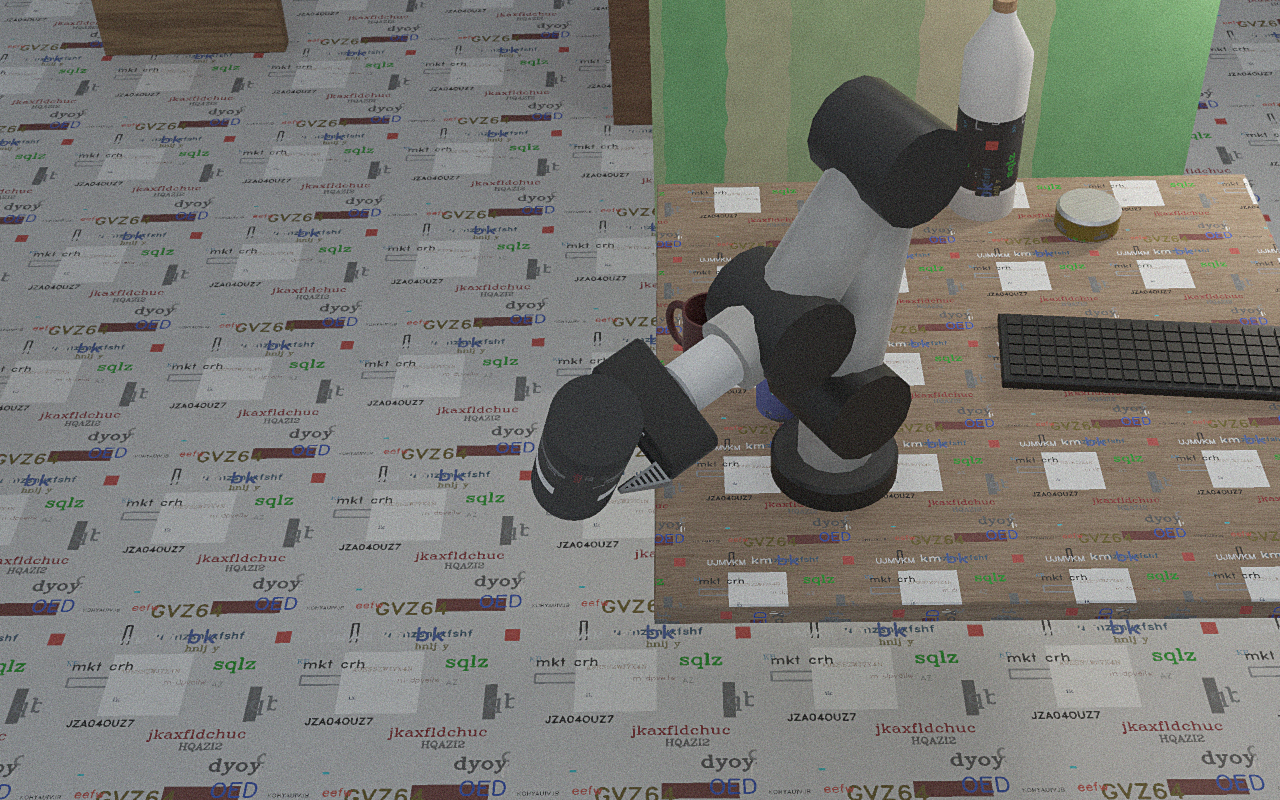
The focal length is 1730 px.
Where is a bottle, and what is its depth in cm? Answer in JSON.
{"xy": [585, 446], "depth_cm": 158.1}
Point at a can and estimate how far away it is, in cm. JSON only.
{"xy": [1087, 215], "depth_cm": 227.8}
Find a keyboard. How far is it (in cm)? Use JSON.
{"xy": [1140, 357], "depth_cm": 208.7}
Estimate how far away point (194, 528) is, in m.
2.852
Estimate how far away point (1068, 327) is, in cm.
213.8
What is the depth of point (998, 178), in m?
2.289
